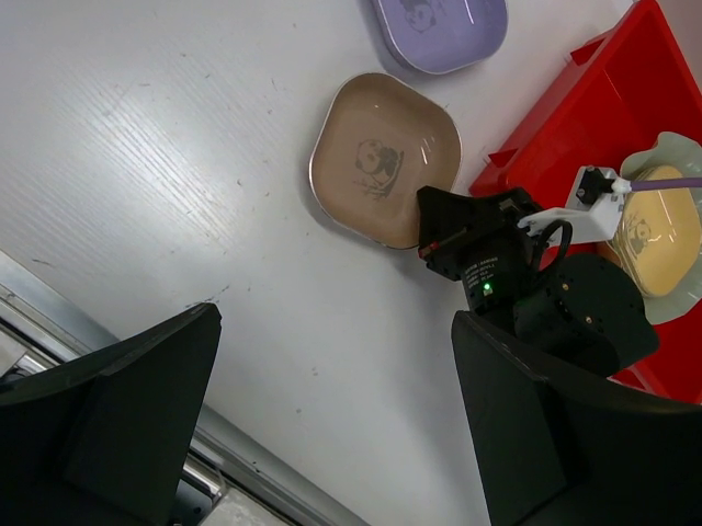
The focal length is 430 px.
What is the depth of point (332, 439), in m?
0.429
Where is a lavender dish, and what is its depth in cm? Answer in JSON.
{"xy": [437, 37], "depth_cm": 43.2}
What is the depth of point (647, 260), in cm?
55.6
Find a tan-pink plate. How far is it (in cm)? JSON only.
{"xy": [388, 143], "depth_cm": 42.3}
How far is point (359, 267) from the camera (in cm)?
42.4
